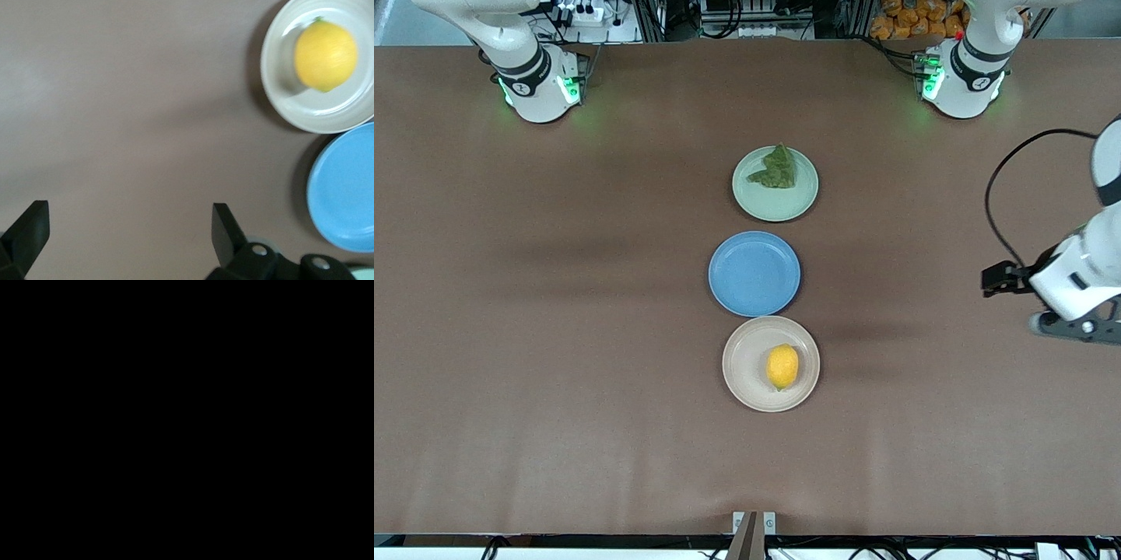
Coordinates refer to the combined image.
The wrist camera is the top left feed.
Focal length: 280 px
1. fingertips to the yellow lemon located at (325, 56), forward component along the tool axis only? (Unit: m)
Along where the gripper points, the separation between its tips and the yellow lemon located at (325, 56) is 0.164 meters.
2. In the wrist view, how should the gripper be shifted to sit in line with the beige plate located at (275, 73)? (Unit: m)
Aiming the tool tip at the beige plate located at (275, 73) without moving forward requires 0.180 meters to the right and 0.095 meters up.
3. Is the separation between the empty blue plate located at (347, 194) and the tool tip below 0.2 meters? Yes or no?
no
